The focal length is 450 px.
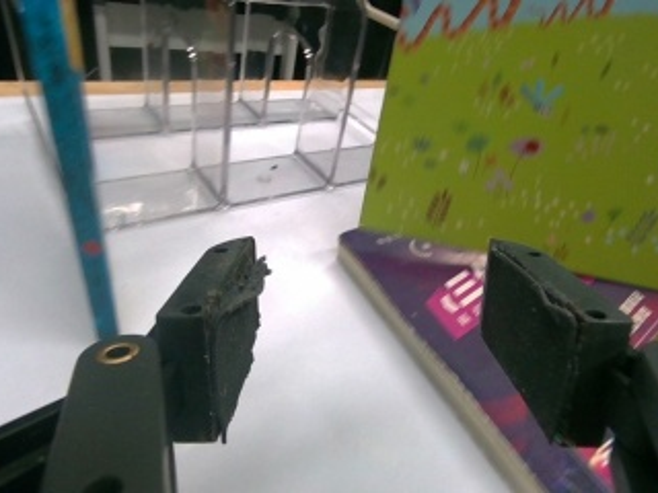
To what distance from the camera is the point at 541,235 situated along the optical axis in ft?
0.740

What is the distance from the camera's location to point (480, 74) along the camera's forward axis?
0.665 feet

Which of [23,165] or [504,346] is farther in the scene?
[23,165]

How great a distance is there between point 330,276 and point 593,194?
5.31 inches

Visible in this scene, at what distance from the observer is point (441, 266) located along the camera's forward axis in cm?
22.7

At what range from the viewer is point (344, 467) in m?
0.160

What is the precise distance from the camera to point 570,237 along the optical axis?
0.730ft

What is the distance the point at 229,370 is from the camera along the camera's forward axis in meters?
0.077

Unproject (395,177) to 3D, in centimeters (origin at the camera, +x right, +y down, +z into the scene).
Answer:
(3.5, -3.6, 23.2)

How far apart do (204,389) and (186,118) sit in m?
0.312

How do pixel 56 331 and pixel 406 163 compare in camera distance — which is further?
pixel 406 163

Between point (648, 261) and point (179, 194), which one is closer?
point (648, 261)

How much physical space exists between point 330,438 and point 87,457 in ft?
0.438

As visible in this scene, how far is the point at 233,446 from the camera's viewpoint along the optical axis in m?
0.158

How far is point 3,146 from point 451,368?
0.942ft

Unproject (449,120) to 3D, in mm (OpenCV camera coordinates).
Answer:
(58, -61, 214)

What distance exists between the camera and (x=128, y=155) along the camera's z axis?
291 mm

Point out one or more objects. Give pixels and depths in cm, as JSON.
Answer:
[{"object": "green cover", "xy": [572, 134], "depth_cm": 20.5}]
